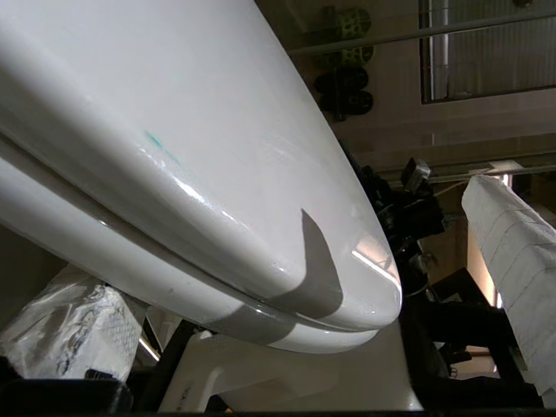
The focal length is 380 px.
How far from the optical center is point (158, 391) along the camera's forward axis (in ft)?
1.277

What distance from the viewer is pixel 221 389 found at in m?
0.369

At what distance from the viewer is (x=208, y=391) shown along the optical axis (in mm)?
366

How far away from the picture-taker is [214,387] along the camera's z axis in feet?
1.222

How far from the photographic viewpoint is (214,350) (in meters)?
0.417
